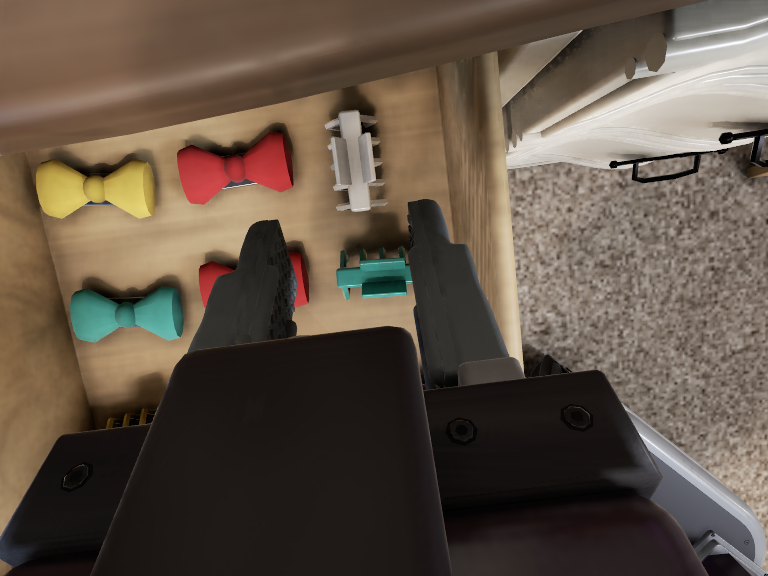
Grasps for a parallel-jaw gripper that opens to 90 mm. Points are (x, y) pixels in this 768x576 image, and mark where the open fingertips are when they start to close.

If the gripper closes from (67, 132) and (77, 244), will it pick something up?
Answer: Yes

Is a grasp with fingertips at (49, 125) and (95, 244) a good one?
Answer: Yes

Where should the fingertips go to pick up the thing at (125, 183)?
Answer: [[101, 156], [108, 223]]

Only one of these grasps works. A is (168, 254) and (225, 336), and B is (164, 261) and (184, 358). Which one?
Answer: B

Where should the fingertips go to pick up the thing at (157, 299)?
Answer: [[130, 278], [137, 342]]

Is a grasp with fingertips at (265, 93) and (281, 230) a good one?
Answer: Yes

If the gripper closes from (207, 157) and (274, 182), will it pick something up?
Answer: No

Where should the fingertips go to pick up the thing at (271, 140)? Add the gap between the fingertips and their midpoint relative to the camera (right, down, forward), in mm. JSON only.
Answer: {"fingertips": [[233, 134], [248, 205]], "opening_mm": 43, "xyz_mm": [-88, -73, 271]}

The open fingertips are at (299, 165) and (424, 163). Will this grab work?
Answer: Yes

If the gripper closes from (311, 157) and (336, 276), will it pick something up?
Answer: No

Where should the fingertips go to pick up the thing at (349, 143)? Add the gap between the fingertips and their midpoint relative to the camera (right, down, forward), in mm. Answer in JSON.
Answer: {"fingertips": [[320, 169], [401, 159]], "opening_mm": 49, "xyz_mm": [-14, -75, 265]}

